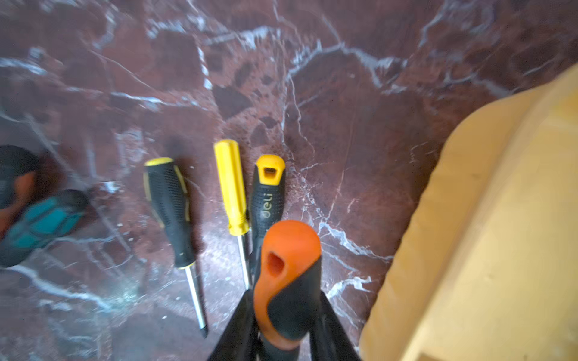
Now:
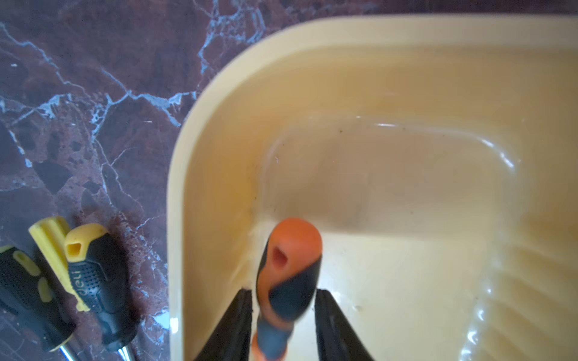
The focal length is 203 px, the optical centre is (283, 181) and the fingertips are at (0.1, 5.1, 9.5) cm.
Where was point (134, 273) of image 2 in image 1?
[284, 210]
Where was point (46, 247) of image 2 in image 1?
[225, 167]
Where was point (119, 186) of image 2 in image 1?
[297, 127]
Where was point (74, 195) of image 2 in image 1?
[247, 126]
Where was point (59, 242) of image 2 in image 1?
[237, 164]
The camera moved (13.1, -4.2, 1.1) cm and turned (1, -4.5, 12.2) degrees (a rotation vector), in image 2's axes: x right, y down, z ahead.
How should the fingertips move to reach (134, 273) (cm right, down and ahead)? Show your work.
Match in image 1: (284, 210)
Lens distortion: small
Without the rotation = (284, 210) rotated by (-1, 4.5, -12.2) degrees = (306, 211)
Shift in x = 306 - 134 = 172 px
Pixels from centre = 306 - 283 = 23 px
Depth = (focal length · move right - pixels from centre · move ahead) / shift = (203 · 13.1 - 23 · 1.1) / 172 = (2659.3 - 25.3) / 172 = 2634 / 172 = 15.3 cm
Right of the camera ≈ -11.2 cm
Down from the camera ≈ 6.5 cm
From the fingertips = (right, down, depth) - fingertips = (-11.2, 6.5, 15.3) - (0.1, 5.1, 9.5) = (-11.3, 1.4, 5.8) cm
Between the fingers? no
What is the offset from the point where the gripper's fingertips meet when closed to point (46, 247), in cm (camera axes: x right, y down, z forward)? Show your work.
Match in image 1: (225, 167)
Lens distortion: small
Without the rotation = (225, 167) rotated by (-1, 4.5, -12.2) degrees = (241, 181)
Shift in x = 241 - 46 = 195 px
Pixels from centre = 241 - 283 = -42 px
Depth = (focal length · move right - pixels from centre · move ahead) / shift = (203 · 13.1 - (-42) · 1.1) / 195 = (2659.3 - (-46.2)) / 195 = 2705.5 / 195 = 13.9 cm
Right of the camera ≈ -16.3 cm
Down from the camera ≈ 4.3 cm
From the fingertips = (right, down, depth) - fingertips = (-16.3, 4.3, 13.9) - (0.1, 5.1, 9.5) = (-16.4, -0.8, 4.4) cm
Between the fingers? no
